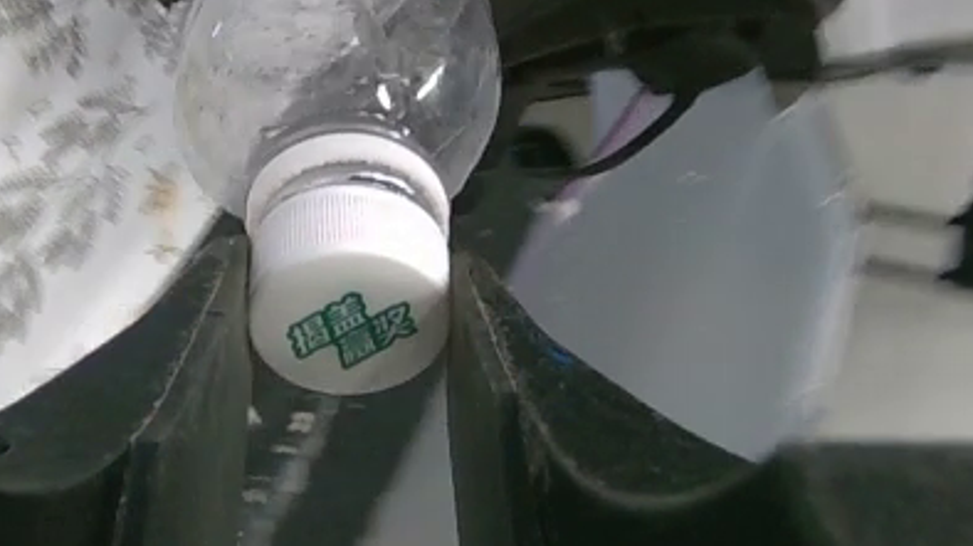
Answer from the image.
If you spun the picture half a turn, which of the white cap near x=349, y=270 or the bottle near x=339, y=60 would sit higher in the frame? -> the white cap
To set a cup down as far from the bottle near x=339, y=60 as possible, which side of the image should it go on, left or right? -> right
